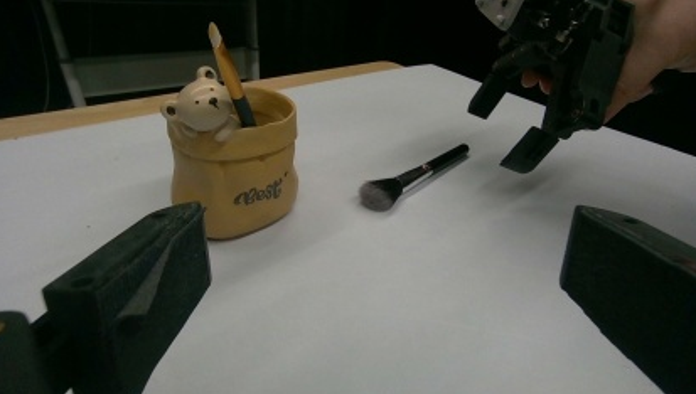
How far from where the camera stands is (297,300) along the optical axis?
0.682 feet

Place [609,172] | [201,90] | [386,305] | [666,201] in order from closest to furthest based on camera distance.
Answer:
[201,90] → [386,305] → [666,201] → [609,172]

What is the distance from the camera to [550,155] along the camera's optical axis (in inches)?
16.00

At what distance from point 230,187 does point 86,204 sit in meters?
0.12

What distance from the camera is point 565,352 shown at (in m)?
0.20

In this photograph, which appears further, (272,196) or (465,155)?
(465,155)

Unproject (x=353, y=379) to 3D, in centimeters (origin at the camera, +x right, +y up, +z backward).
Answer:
(0.2, -8.7, -17.4)

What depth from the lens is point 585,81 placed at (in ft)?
0.77

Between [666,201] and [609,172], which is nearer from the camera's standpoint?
[666,201]

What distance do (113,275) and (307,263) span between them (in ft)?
0.57

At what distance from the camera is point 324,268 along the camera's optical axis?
0.755 feet

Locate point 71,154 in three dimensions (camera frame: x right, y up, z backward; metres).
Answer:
(-0.232, 0.036, -0.305)

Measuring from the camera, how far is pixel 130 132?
1.135 ft

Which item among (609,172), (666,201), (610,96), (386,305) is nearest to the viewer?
(386,305)

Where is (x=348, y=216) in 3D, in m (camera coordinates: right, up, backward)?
(0.000, -0.015, -0.277)

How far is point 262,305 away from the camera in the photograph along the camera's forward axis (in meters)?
0.20

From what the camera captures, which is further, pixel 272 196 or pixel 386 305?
pixel 272 196

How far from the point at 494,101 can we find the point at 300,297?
0.876 ft

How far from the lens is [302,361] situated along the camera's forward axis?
17.9 cm

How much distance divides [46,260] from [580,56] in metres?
0.35

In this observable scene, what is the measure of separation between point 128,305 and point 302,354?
0.441ft

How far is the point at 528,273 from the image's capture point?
24.7 centimetres

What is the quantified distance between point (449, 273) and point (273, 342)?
119 mm
